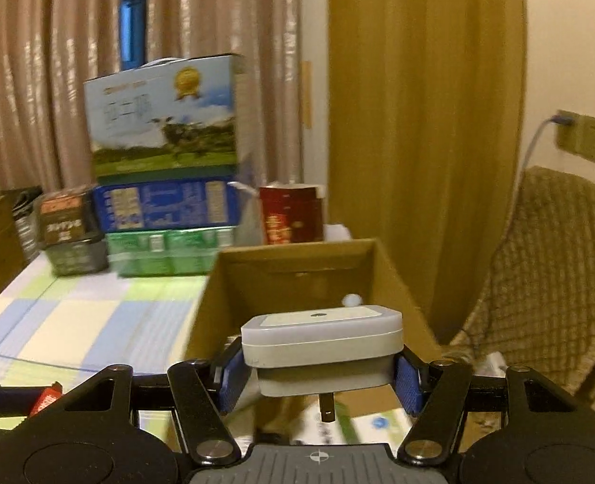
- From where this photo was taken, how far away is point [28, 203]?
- 132.5 cm
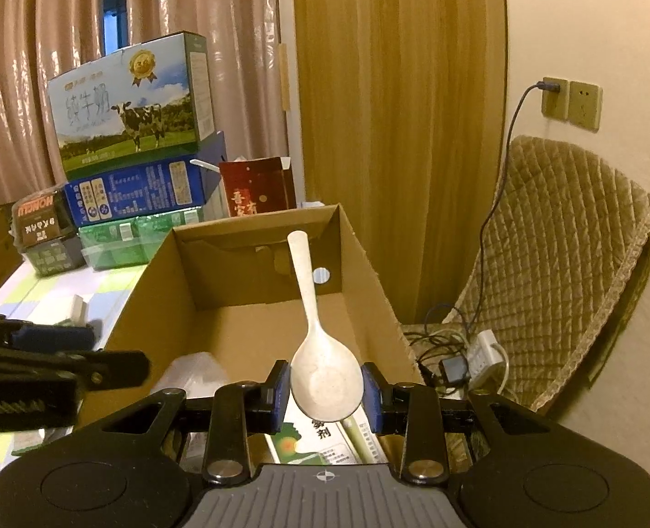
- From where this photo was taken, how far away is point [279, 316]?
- 43.4 cm
